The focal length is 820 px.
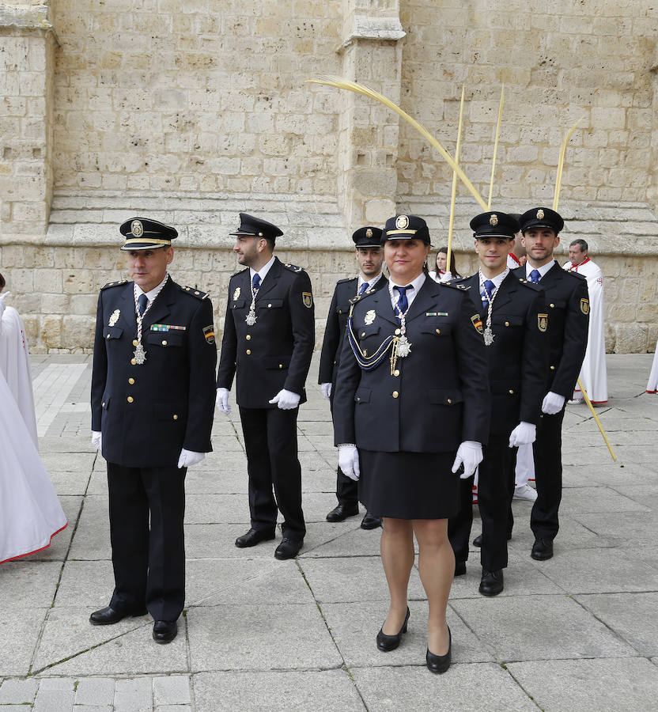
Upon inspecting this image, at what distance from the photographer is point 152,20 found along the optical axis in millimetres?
12906

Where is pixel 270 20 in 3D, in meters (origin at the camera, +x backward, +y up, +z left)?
(-13.16, 5.35, 0.94)

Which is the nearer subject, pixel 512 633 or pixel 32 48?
pixel 512 633

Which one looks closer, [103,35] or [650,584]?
[650,584]

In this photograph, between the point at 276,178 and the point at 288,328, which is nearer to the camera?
the point at 288,328

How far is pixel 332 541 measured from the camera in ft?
16.5

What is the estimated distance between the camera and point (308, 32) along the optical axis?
13.3 metres

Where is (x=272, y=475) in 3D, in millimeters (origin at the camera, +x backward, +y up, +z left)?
(-4922, -711, 338)

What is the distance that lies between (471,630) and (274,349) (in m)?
1.98

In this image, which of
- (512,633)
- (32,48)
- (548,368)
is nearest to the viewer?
(512,633)

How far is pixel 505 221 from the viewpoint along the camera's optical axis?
437 centimetres

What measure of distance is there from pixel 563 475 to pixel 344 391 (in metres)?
3.71

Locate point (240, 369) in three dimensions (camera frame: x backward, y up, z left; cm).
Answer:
(-497, -8, 54)

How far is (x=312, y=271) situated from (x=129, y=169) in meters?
3.34

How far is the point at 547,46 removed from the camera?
45.6ft

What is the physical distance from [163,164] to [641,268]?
26.8 ft

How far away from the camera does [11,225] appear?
40.2ft

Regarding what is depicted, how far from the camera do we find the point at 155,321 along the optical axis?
3738mm

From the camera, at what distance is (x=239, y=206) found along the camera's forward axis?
13.2 metres

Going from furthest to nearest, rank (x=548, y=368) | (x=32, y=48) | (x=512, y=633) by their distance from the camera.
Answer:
(x=32, y=48), (x=548, y=368), (x=512, y=633)

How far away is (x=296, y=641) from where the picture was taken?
3.65m

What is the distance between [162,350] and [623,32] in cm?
1308

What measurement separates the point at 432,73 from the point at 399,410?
37.5ft
